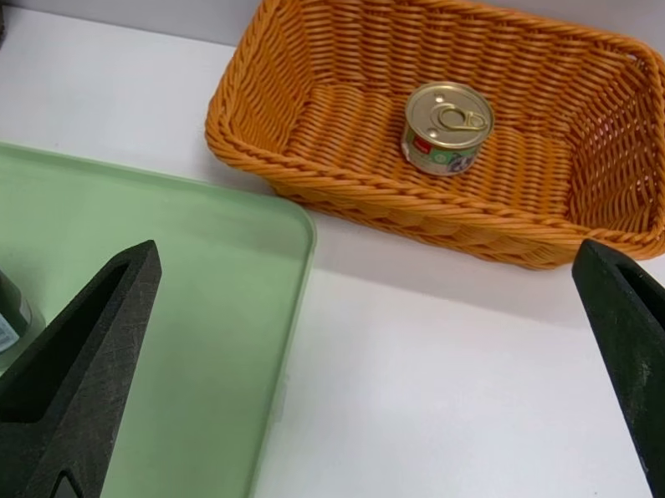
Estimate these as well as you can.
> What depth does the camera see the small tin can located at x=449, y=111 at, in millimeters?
I'd estimate 410 mm.
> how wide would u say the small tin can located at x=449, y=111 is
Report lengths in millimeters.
roughly 61 mm
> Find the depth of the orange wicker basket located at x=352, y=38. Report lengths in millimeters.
Approximately 440 mm.
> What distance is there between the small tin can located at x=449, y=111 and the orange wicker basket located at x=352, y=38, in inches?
Just about 4.1 in.
